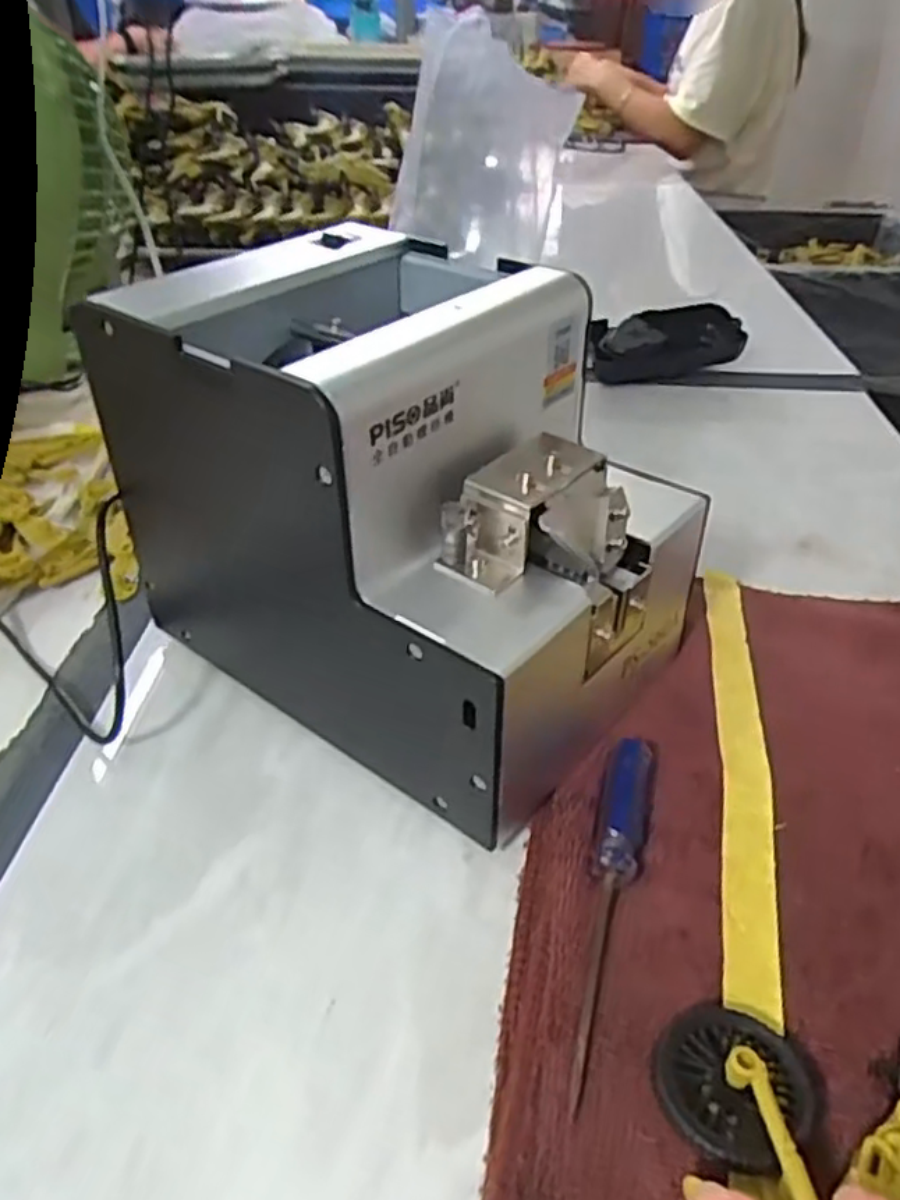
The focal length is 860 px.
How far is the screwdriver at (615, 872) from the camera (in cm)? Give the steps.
Opposite edges: (623, 738), (574, 1120)
Actual span across the view ≈ 11.3 cm
Apparent span = sqrt((623 - 574)^2 + (1120 - 738)^2) = 385 px
Depth = focal length * actual span / apparent span = 860 * 11.3 / 385 = 25.2 cm
